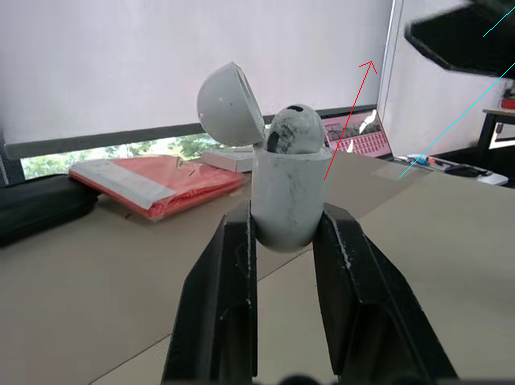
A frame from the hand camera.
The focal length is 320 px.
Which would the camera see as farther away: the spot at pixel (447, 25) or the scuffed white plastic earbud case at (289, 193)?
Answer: The spot at pixel (447, 25)
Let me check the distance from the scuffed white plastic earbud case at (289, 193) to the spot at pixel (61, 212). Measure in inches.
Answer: 14.7 in
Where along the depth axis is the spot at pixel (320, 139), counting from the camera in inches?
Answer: 3.2 in
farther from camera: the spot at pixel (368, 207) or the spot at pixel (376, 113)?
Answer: The spot at pixel (376, 113)
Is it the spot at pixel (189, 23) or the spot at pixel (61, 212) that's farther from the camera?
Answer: The spot at pixel (189, 23)
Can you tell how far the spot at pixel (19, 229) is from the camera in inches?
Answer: 13.0 in
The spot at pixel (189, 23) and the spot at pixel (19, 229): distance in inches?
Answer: 24.5 in
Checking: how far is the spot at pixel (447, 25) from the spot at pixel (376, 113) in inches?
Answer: 45.0 in
